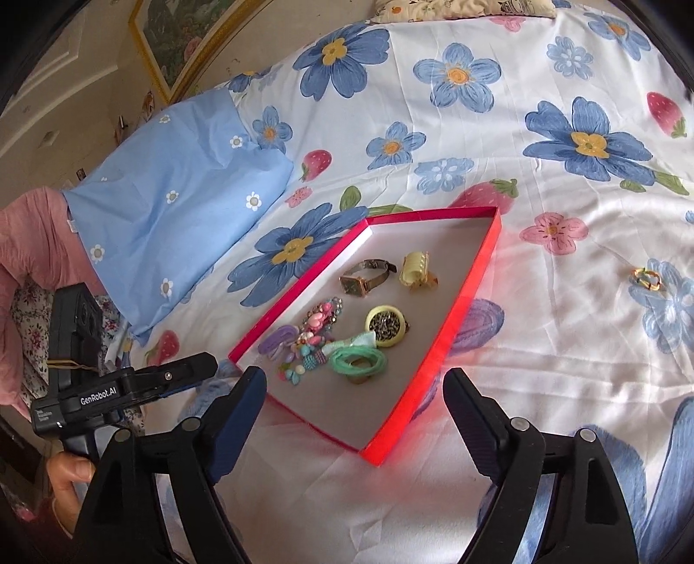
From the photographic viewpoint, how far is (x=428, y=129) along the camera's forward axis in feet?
1.54

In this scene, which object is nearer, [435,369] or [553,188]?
[435,369]

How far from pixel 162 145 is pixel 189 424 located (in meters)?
0.93

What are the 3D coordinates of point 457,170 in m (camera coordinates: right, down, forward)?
(0.185, -0.221, 0.405)

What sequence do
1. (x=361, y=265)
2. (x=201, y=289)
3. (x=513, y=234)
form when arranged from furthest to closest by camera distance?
(x=201, y=289), (x=361, y=265), (x=513, y=234)

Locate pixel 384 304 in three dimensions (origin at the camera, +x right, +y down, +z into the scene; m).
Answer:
(0.032, 0.007, 0.263)

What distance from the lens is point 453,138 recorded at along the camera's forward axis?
444 mm

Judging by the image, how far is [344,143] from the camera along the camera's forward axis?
589 millimetres

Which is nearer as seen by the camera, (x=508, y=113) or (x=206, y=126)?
(x=508, y=113)

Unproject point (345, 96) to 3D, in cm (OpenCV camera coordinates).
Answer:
(-1.4, -47.1, 49.9)

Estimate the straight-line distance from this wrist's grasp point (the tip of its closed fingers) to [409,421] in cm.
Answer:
5.9

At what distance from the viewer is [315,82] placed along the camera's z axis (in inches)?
19.82

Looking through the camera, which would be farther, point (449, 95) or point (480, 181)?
point (449, 95)

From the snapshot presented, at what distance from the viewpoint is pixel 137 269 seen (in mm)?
561

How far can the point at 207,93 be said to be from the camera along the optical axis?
0.66 m

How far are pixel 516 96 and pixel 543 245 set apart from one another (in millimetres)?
378

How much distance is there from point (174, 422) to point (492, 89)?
774mm

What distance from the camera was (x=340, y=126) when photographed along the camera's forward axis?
562mm

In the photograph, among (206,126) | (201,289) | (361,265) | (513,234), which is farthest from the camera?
(206,126)

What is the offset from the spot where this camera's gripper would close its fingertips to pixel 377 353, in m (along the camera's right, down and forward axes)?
(0.019, 0.008, 0.075)

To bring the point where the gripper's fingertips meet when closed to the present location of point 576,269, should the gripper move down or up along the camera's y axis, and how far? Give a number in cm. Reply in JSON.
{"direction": "up", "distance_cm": 6.1}

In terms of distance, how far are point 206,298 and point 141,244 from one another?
1.207 ft

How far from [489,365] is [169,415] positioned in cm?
38.9

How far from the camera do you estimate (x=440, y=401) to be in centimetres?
15.5

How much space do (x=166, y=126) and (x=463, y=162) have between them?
0.90m

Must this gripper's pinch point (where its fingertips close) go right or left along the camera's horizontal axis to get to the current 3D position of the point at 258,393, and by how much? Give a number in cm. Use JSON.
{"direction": "left", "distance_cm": 3.9}

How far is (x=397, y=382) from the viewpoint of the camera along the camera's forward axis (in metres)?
0.19
